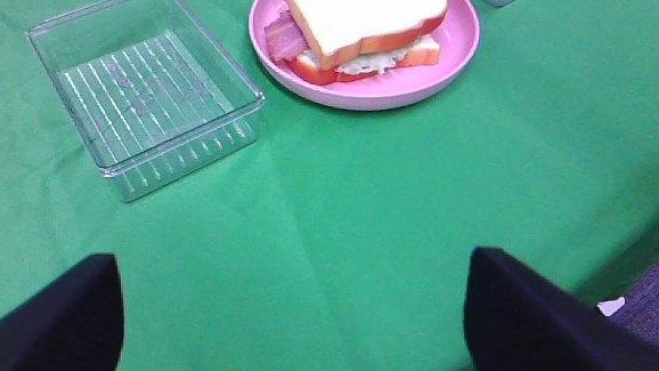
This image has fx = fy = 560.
How far must I push the gripper forward so the fingertips line up with the bread slice near (354,9)? Measure in millimetres. Digits only.
402
pointing at the bread slice near (354,9): required horizontal and vertical move
Measure in millimetres.
right by 61, then up by 5
which way to nudge the arm for the plate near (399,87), left or right
right
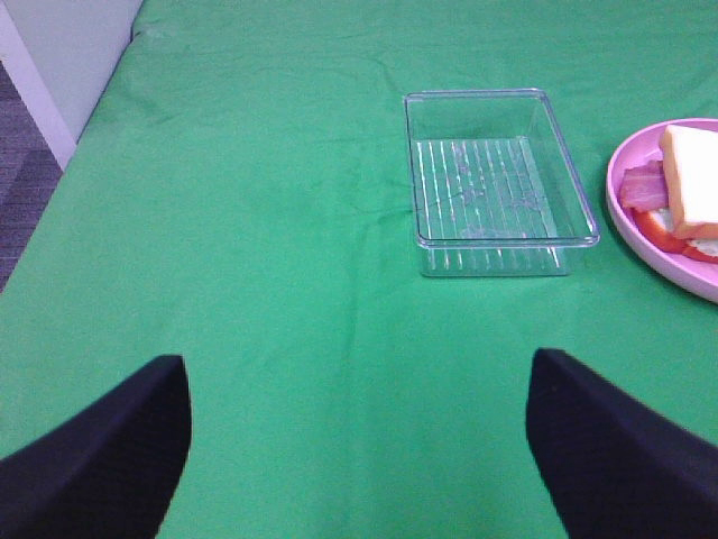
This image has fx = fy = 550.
How far must I push the gripper forward so the fingertips line up with the plate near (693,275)? Measure in millimetres. Digits only.
265
which way to nudge the arm for the bread slice near (689,148), left or right
right
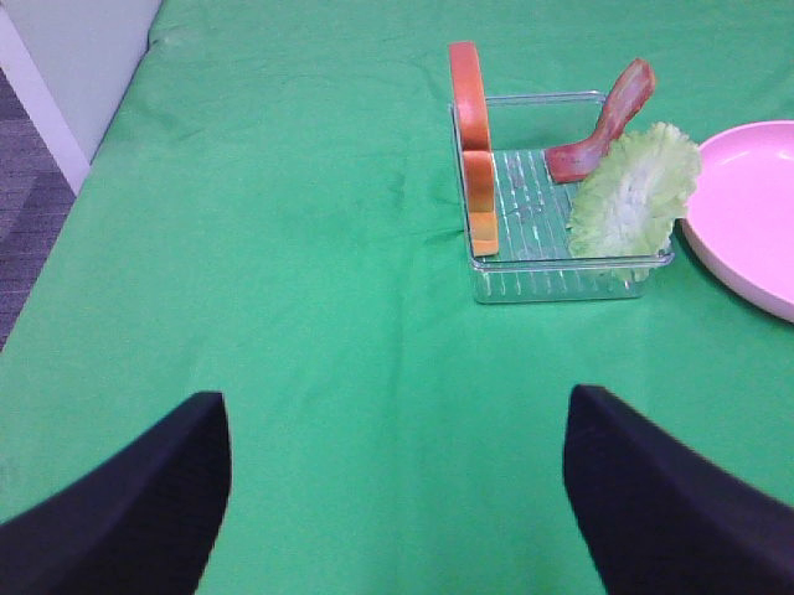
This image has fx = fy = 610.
How far must I push the gripper forward so the fingertips line up with the plate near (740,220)? Measure in millimetres. Digits only.
353
which way to nudge the arm for the plate, left or right
right
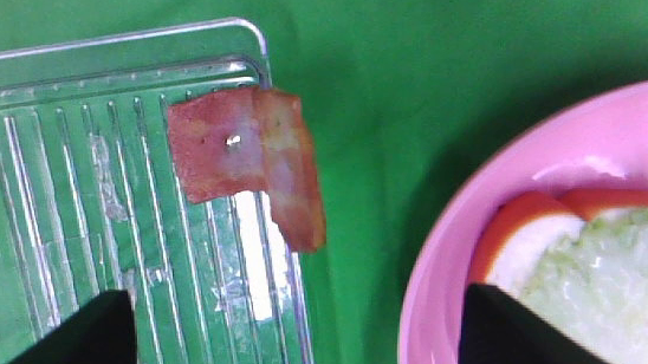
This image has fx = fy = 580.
How far must I push the gripper forward so the fingertips line up with the plate near (614,141)? Measure in millimetres. Digits only.
104
which way to nudge the arm for the plate near (614,141), left or right
right
